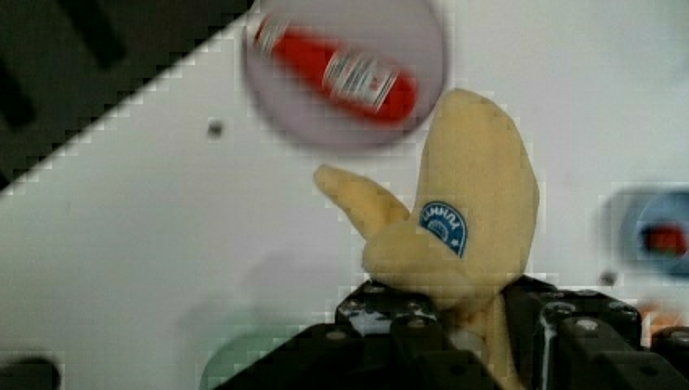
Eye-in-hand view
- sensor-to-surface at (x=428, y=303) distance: 13 centimetres
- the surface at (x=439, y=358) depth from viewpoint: 9 centimetres
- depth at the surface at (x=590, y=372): 10 centimetres
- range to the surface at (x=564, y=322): 12 centimetres
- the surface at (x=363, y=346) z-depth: 11 centimetres
